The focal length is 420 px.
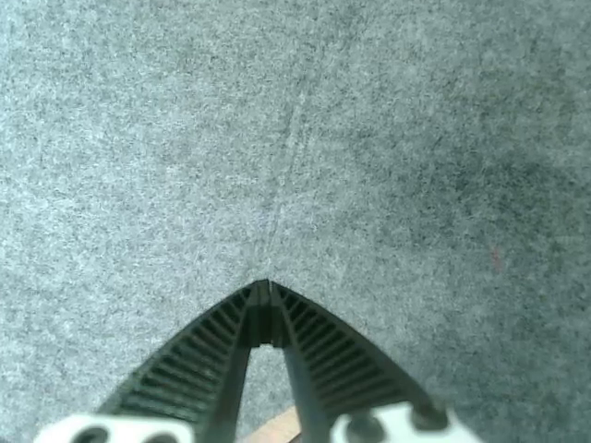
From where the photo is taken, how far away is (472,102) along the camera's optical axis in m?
0.225

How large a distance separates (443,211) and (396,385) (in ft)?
0.530

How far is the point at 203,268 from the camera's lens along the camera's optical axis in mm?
244

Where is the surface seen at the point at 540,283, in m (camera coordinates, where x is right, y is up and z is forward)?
(0.134, -0.033, 0.228)

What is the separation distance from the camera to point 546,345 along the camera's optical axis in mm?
230

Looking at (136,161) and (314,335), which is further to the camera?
(136,161)

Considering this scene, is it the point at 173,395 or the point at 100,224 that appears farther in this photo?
the point at 100,224

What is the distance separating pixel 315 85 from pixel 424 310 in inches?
5.49

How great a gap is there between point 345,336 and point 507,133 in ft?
0.575

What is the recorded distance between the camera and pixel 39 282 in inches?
10.02

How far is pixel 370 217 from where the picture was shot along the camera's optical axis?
0.766 ft

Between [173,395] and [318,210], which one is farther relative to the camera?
[318,210]

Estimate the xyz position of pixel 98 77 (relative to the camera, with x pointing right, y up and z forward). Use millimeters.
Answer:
(-113, 84, 243)

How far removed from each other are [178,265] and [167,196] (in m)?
0.041

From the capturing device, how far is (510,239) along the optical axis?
0.748ft

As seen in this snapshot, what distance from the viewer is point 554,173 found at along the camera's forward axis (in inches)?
8.81

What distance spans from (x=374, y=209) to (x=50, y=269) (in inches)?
7.75

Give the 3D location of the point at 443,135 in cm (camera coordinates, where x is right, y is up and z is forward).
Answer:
(8.1, 4.7, 22.7)

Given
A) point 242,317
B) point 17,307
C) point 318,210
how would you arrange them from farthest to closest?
1. point 17,307
2. point 318,210
3. point 242,317

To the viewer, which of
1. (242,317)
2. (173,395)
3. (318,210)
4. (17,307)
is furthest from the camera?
(17,307)

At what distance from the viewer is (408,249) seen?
0.764 ft

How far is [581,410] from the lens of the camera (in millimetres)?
231

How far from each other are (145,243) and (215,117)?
0.084m
